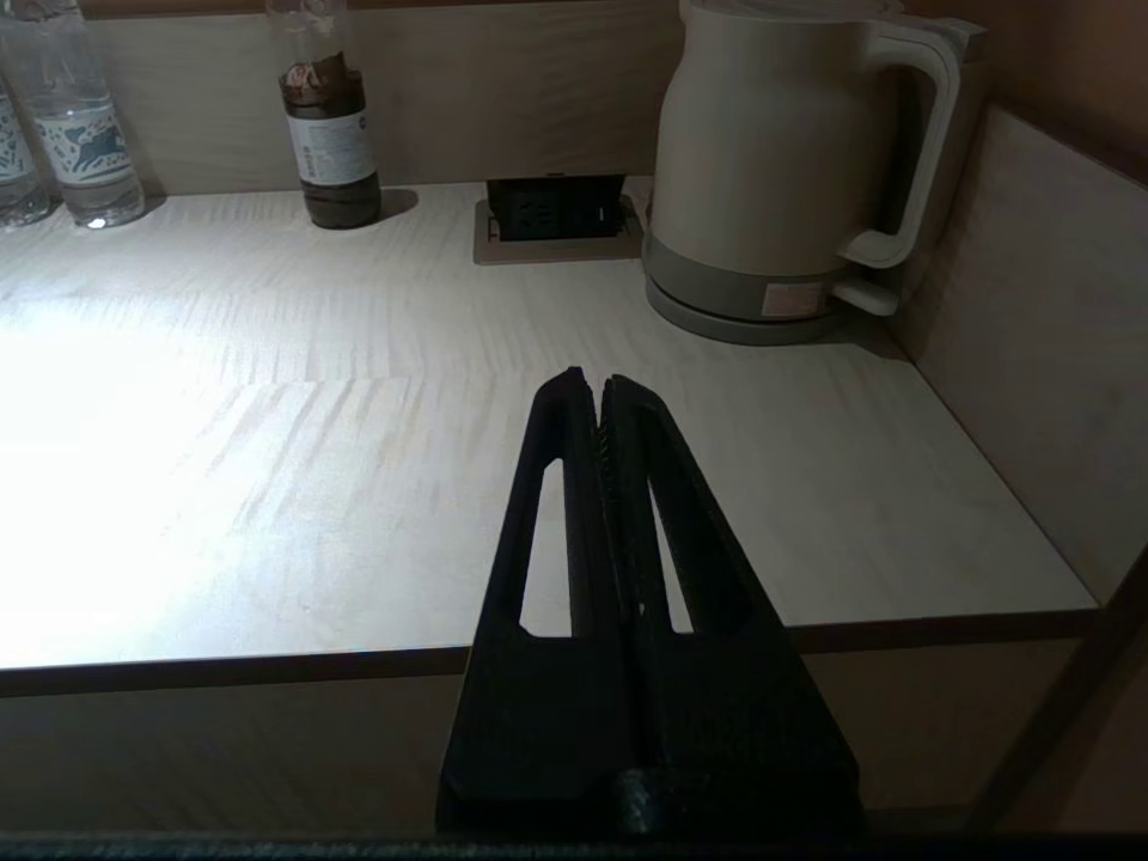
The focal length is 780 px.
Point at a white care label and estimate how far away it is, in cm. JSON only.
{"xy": [334, 159], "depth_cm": 61.6}
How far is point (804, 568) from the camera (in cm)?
35.2
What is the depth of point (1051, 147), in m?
0.341
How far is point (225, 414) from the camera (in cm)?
45.2
